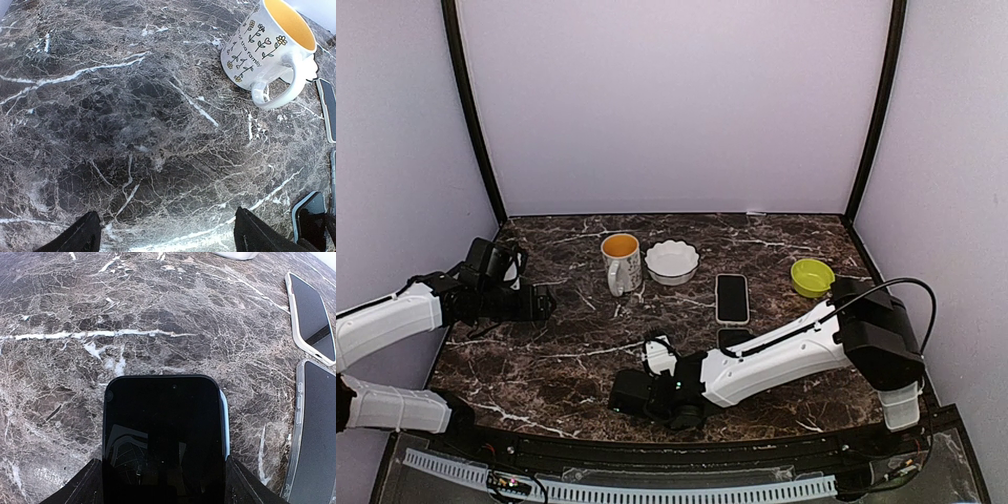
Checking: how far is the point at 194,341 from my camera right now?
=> Approx. 5.8in
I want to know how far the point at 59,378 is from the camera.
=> Approx. 4.9in
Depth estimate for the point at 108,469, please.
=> Approx. 3.7in
